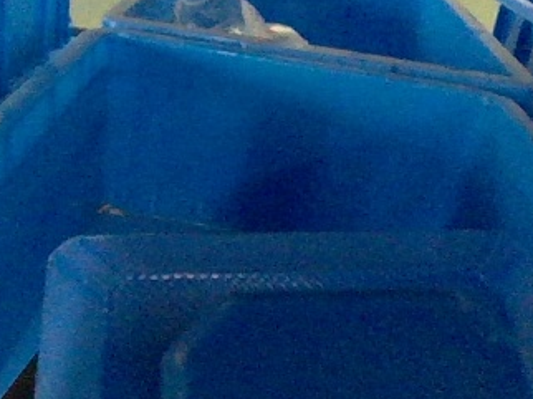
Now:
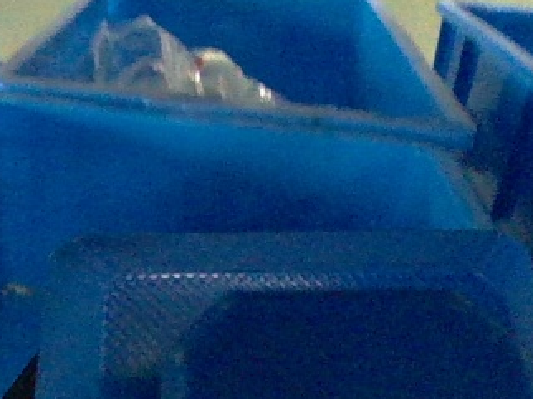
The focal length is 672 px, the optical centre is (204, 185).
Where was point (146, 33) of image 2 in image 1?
[226, 0]
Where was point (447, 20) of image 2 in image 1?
[505, 5]
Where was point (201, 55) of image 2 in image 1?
[270, 27]
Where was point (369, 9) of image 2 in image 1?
out of view
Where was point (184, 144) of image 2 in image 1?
[274, 83]
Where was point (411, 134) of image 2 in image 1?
[480, 84]
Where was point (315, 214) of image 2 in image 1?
[387, 153]
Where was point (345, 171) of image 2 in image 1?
[418, 114]
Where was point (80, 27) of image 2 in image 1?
out of view
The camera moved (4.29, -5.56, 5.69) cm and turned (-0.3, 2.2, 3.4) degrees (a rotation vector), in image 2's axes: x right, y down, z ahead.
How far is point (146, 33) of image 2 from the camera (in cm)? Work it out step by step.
Same point in image 1: (226, 0)
Lens distortion: small
Corrected for the turn = (226, 0) rotated by (0.3, -2.2, -3.4) degrees = (189, -4)
Disparity in x = 189 - 146 = 43 px
Pixels from centre = 189 - 204 = -15 px
Depth = (focal length × move right - pixels from centre × move ahead) / disparity = (672 × 4.29 - (-15) × 5.69) / 43 = (2882.88 - (-85.35)) / 43 = 2968.23 / 43 = 69.0 cm
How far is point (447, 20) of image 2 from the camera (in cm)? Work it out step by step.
Same point in image 1: (505, 5)
Lens distortion: small
Corrected for the turn = (505, 5) rotated by (0.3, -2.2, -3.4) degrees = (464, -12)
Disparity in y = -12 - 20 = -32 px
Pixels from centre = -12 - 185 = -197 px
Depth = (focal length × move down - pixels from centre × move ahead) / disparity = (672 × (-5.56) - (-197) × 5.69) / (-32) = (-3736.32 - (-1120.93)) / (-32) = -2615.39 / (-32) = 81.7 cm
